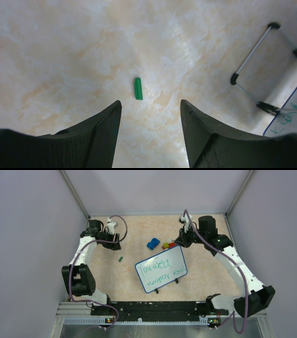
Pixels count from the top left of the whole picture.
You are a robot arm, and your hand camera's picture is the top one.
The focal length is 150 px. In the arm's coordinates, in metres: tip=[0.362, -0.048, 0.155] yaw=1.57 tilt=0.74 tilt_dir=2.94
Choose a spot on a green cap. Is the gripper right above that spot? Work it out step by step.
Green cap: pixel (138, 88)
Where the gripper would land: (137, 84)
Offset right in the picture ≈ 0.002 m
Offset up in the picture ≈ -0.008 m
Picture right, in the arm's axes = (cos(yaw), sin(yaw)) = (cos(1.57), sin(1.57)) = (0.001, 1.000)
Picture up, in the arm's axes = (-sin(yaw), cos(yaw)) = (-1.000, 0.001)
Move = offset right × picture right + offset up × picture up = 0.002 × (0.001, 1.000) + (-0.008) × (-1.000, 0.001) = (0.008, 0.002) m
Target = tip + move = (0.362, -0.048) + (0.008, 0.002) = (0.370, -0.046) m
Distance to move = √(0.008² + 0.002²) = 0.008 m
Lined up (within 0.02 m)? 0.008 < 0.02, so yes
